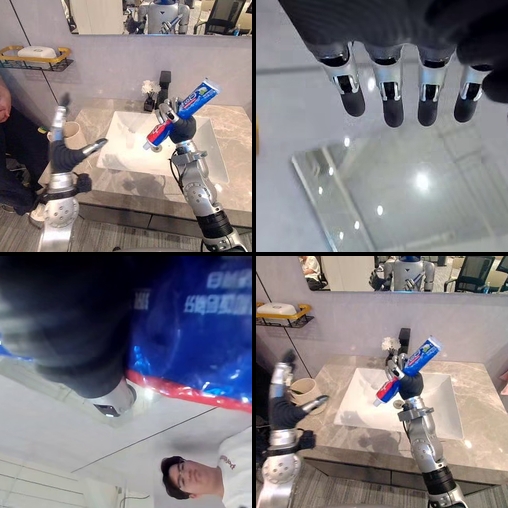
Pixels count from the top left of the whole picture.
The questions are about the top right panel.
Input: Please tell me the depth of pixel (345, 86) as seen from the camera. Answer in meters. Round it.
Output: 0.16 meters
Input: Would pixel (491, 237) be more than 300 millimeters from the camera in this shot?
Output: yes
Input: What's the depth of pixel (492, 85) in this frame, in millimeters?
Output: 91 millimeters
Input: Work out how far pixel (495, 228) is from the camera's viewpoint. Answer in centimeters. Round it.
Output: 65 centimeters
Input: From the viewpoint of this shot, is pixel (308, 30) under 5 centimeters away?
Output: no
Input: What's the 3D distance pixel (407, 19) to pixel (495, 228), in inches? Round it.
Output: 30 inches
